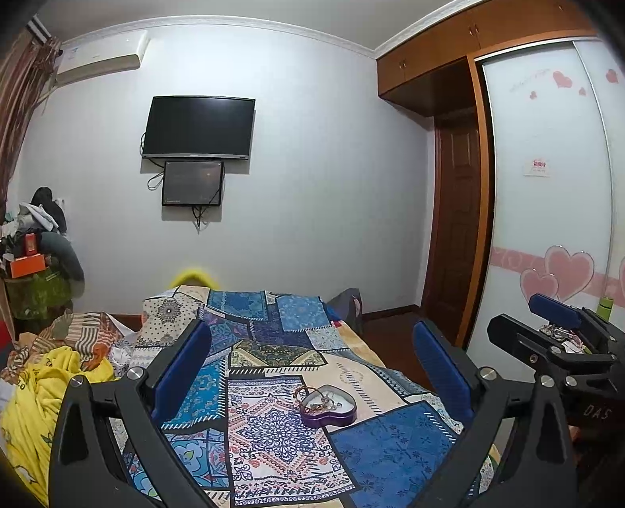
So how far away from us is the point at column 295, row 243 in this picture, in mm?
1762 millimeters from the camera.
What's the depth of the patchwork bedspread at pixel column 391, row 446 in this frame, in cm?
Close to 28.6 centimeters.
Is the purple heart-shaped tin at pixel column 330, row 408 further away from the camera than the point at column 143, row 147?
No.
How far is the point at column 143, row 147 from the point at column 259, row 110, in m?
I get 0.843 meters.
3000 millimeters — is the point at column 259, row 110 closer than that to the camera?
Yes.
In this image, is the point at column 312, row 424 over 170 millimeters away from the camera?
Yes.
